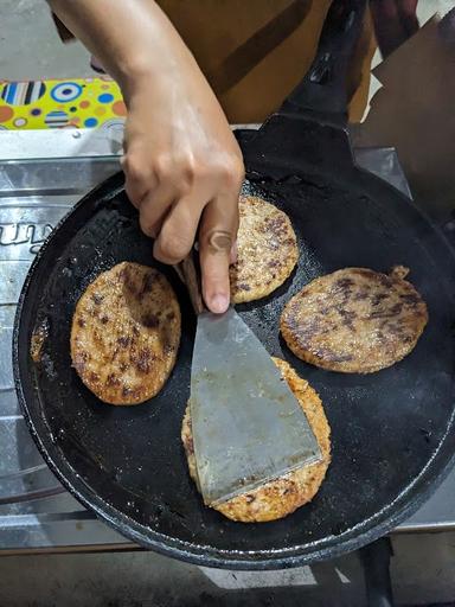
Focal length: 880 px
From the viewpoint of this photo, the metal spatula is 21 inches away.
